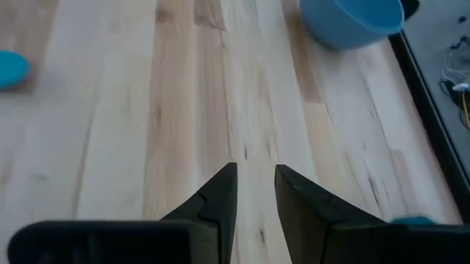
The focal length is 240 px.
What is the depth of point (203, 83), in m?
0.253
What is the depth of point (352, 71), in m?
0.358
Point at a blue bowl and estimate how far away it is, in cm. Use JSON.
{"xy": [348, 23], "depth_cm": 28.5}
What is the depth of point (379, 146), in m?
0.317
